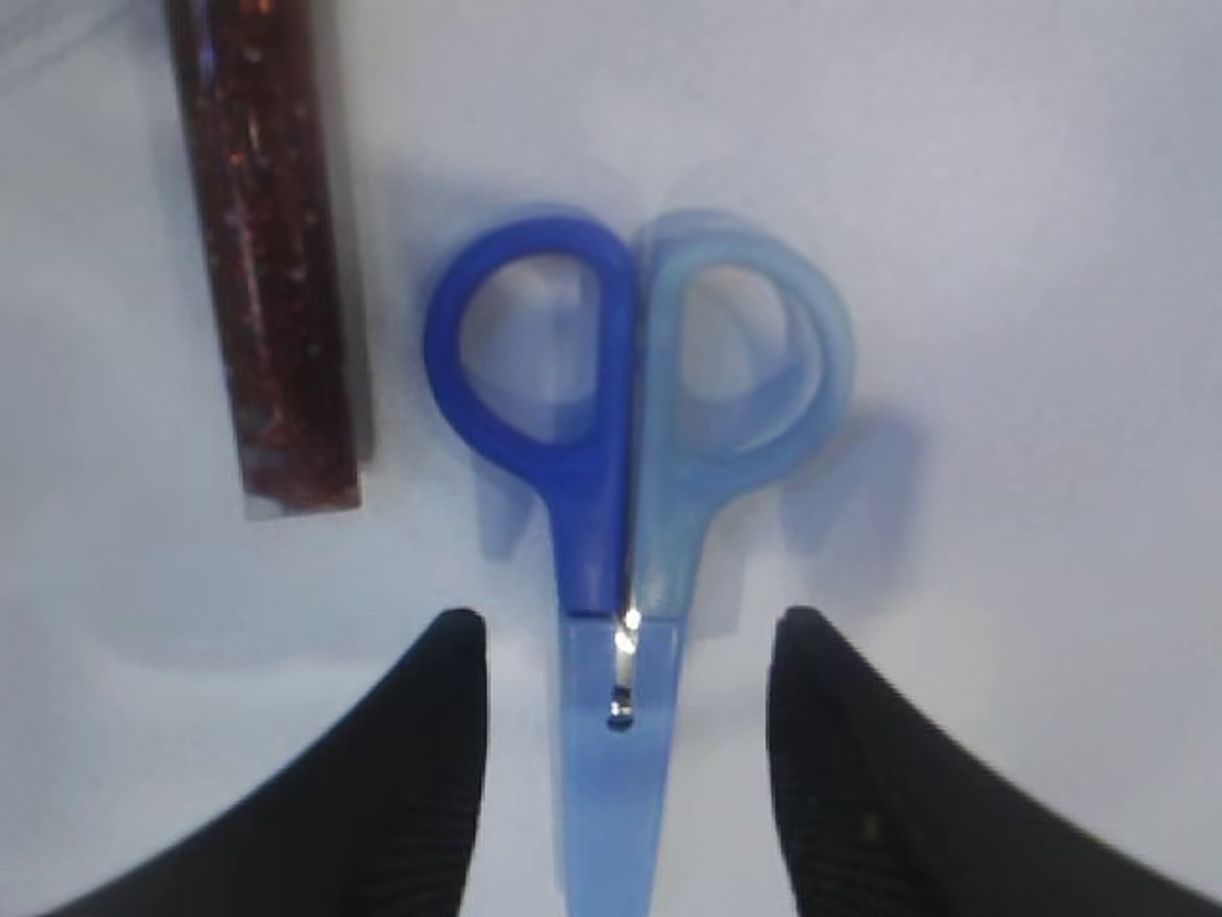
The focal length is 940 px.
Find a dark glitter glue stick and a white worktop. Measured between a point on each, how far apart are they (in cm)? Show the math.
Dark glitter glue stick: pixel (268, 247), depth ≈ 10.4 cm
White worktop: pixel (1032, 232), depth ≈ 11.4 cm
Gap across the image ≈ 8.8 cm
Depth gap = 11.4 - 10.4 = 1.0 cm
Total distance = sqrt(gap across the image^2 + depth gap^2) = sqrt(8.8^2 + 1.0^2) = 8.9 cm
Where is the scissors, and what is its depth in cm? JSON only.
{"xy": [629, 553], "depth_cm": 12.6}
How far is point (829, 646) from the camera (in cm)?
10.6
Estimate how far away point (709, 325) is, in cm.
11.8
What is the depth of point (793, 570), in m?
0.135
